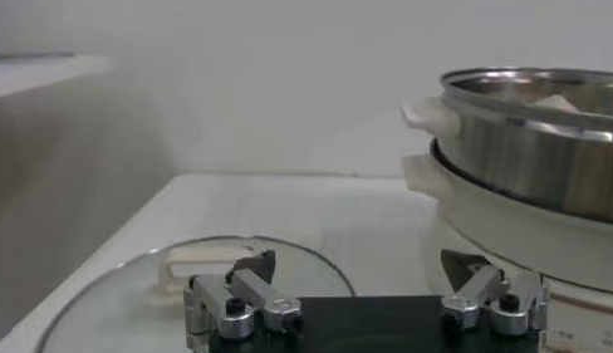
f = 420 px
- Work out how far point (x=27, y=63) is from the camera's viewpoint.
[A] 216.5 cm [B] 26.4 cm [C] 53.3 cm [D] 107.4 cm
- C
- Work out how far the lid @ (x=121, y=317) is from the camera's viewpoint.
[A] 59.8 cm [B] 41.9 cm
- B
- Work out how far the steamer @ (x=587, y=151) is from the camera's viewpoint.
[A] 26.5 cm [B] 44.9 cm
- A
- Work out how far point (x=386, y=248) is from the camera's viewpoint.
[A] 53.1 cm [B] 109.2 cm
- A
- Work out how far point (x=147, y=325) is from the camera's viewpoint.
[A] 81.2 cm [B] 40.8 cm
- B
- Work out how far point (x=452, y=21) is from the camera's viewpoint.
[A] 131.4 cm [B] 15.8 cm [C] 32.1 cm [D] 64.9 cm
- D
